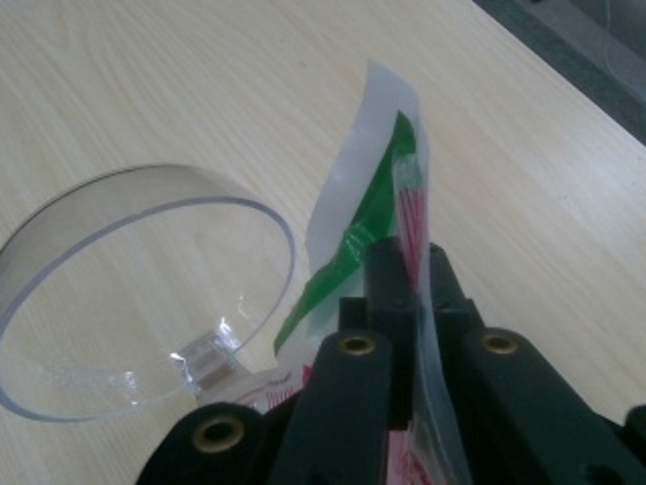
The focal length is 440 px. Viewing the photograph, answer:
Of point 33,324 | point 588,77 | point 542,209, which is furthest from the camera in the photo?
point 588,77

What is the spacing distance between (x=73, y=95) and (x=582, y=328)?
396 millimetres

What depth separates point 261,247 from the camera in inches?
11.47

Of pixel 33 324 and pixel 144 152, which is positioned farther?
pixel 144 152

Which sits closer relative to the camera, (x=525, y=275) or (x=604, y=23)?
(x=525, y=275)

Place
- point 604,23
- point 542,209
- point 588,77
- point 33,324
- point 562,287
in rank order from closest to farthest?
point 33,324 → point 562,287 → point 542,209 → point 588,77 → point 604,23

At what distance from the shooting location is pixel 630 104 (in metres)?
1.192

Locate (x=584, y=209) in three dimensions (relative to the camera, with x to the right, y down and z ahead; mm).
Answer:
(201, -26, 321)

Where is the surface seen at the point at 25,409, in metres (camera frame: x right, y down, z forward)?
(-0.154, 0.087, 0.240)

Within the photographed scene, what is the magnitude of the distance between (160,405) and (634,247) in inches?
13.29

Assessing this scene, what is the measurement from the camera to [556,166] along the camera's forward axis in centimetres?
33.8

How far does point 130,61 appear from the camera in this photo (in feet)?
1.169

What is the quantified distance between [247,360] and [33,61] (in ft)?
0.935

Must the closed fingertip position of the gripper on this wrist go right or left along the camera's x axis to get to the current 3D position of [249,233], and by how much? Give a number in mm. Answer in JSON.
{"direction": "left", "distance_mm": 66}

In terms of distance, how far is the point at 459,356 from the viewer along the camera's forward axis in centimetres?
7.0

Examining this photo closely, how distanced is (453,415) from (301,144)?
28.3cm

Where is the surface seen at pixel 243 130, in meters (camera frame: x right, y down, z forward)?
(-0.059, -0.084, 0.333)

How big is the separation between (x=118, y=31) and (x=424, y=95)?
0.257 meters

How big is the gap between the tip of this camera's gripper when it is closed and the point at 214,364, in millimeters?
80

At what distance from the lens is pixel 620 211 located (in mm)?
322

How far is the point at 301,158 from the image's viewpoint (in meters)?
0.325

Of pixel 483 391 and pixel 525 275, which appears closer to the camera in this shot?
pixel 483 391

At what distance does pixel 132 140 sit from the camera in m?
0.323

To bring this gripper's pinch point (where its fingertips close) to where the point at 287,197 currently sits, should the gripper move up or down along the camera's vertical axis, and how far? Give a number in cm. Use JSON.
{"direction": "up", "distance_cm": 3.8}

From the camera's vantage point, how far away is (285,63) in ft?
1.205

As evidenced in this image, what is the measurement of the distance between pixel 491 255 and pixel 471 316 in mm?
238

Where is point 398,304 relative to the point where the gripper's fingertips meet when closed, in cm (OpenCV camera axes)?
(-0.4, 0.5, -3.0)
